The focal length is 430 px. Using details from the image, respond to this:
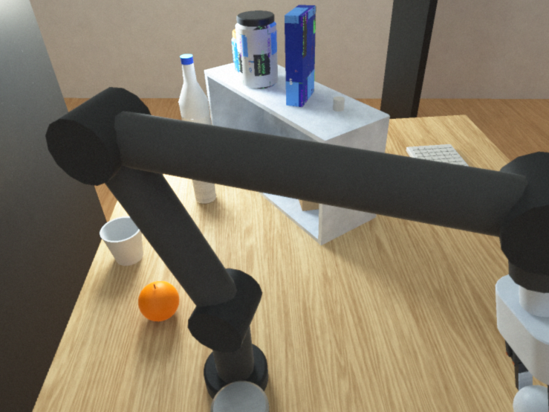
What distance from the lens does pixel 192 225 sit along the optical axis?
20.27 inches

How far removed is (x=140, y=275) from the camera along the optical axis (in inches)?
34.58

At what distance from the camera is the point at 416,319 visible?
2.511 ft

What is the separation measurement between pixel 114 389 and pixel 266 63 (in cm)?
70.9

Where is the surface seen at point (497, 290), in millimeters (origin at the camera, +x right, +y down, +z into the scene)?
(243, 92, 466)

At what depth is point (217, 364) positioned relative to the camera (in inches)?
24.74

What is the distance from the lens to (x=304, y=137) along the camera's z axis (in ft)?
3.725

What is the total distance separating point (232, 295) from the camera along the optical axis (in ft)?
1.812

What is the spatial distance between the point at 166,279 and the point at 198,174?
498 mm

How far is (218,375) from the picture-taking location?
0.647m

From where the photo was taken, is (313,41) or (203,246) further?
(313,41)

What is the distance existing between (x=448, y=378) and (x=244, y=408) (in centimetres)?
34.2

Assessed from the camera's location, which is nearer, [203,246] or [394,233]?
[203,246]

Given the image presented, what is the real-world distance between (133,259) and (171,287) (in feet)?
0.555

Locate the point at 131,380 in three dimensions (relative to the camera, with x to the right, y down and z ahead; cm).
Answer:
(-23.2, 28.2, 68.8)

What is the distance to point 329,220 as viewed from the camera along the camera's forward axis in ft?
2.971
